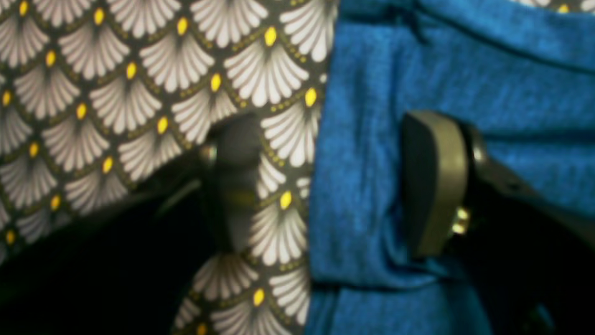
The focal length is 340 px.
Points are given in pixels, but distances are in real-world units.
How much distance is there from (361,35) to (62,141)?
11.8 centimetres

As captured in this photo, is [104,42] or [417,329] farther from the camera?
[104,42]

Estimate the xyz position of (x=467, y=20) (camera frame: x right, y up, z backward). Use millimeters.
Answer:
(52, 45, -97)

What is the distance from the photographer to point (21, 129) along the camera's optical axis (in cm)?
14.2

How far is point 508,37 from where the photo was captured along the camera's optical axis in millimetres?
95

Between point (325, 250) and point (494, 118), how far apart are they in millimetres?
66

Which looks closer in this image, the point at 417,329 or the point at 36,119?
the point at 417,329

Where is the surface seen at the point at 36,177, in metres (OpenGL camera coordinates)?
(-0.101, -0.004, -0.142)

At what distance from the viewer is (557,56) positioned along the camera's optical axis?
92 millimetres

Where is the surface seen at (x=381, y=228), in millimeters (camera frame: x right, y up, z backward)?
(27, -20, -108)

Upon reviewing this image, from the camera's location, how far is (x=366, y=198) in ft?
0.35

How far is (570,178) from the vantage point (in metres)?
0.09

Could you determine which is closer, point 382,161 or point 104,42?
point 382,161

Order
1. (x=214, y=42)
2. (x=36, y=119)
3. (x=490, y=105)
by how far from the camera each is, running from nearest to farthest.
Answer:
(x=490, y=105), (x=214, y=42), (x=36, y=119)

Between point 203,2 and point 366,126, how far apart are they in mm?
70

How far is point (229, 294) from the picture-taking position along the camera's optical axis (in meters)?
0.13

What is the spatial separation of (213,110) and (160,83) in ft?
0.07

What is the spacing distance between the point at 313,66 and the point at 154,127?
6.2 cm

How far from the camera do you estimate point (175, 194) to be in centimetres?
8.1

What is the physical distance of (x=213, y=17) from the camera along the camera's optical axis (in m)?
0.12

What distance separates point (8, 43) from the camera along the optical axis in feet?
0.46

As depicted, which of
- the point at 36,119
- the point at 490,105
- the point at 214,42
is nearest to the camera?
the point at 490,105

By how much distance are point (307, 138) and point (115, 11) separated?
0.274ft
